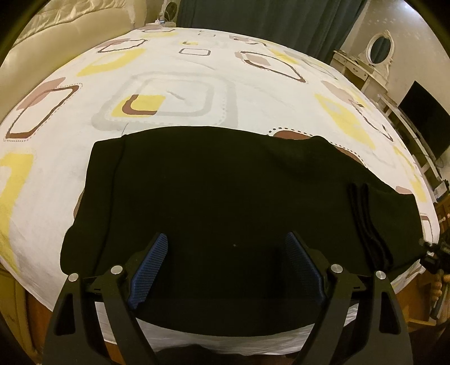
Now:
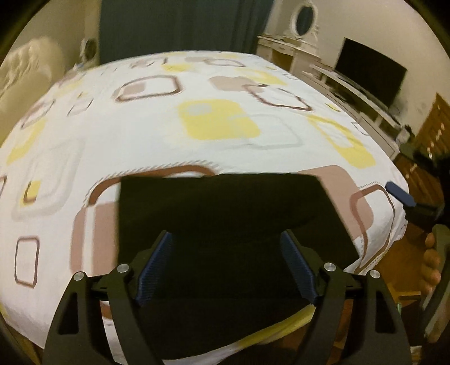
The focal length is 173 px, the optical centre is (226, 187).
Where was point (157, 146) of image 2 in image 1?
[321, 124]
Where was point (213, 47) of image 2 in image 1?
[290, 47]
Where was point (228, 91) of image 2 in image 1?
[342, 100]
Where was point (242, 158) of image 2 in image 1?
[373, 162]
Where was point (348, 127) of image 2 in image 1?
[412, 165]
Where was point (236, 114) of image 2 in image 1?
[357, 125]
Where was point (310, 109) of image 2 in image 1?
[392, 139]
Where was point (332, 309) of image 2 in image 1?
on the gripper
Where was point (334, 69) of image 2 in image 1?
[398, 106]
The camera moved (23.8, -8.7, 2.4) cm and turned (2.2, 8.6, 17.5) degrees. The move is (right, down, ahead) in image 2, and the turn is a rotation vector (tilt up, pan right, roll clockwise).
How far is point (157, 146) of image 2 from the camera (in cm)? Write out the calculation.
In image 1: (321, 124)
Lens distortion: too large to triangulate
Estimated depth ≈ 31.0 cm
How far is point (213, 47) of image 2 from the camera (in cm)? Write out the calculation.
In image 1: (290, 47)
Lens distortion: too large to triangulate
Estimated depth ≈ 211.2 cm
